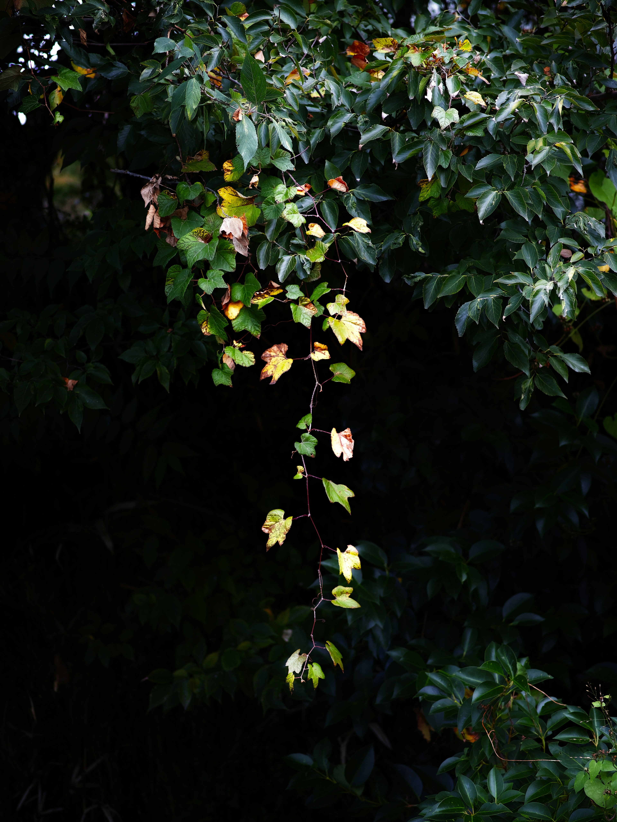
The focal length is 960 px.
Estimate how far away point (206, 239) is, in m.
1.484
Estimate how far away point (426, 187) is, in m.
1.540
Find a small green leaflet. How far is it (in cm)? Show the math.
Position in the image: (246, 139)
Edge pixels: (244, 114), (247, 167)
Apparent size = √((247 − 244)² + (167 − 114)²) = 53 px
True size ≈ 7.5 cm
Depth = focal length × true size / apparent size = 960 × 7.5 / 53 = 135.8 cm
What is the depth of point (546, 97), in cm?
147.0
